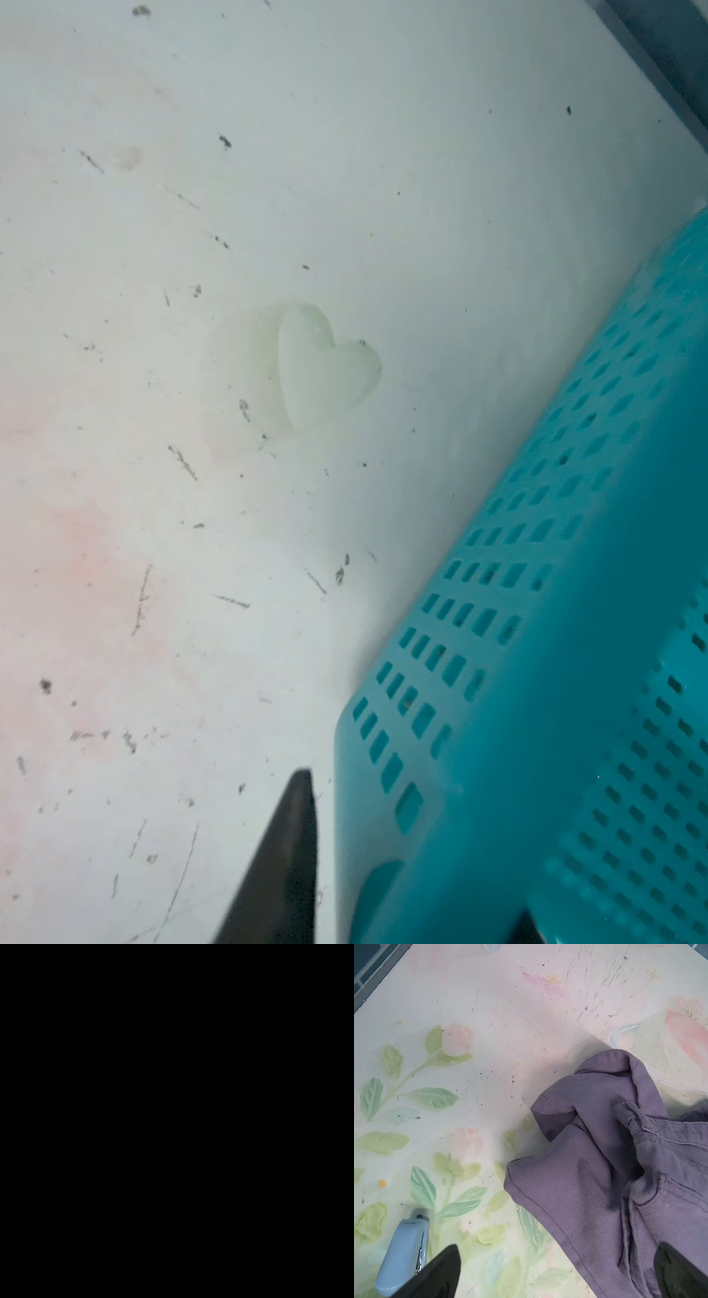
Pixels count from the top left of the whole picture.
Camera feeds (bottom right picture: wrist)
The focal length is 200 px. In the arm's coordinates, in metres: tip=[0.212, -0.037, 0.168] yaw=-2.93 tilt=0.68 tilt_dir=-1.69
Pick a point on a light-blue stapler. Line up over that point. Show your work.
Light-blue stapler: pixel (403, 1250)
Going straight down, the gripper lands at: (525, 1205)
Offset right in the picture ≈ -0.111 m
Offset up in the picture ≈ -0.033 m
Picture right, in the arm's axes = (cos(yaw), sin(yaw)) = (cos(-2.93), sin(-2.93)) = (-0.978, -0.210)
Picture up, in the arm's axes = (-sin(yaw), cos(yaw)) = (0.210, -0.978)
Move = offset right × picture right + offset up × picture up = -0.111 × (-0.978, -0.210) + (-0.033) × (0.210, -0.978) = (0.102, 0.056) m
New position = tip + move = (0.212, -0.037) + (0.102, 0.056) = (0.314, 0.019) m
Distance to move = √(0.102² + 0.056²) = 0.116 m
Lined up before moving (within 0.02 m)? 0.116 ≥ 0.02, so no
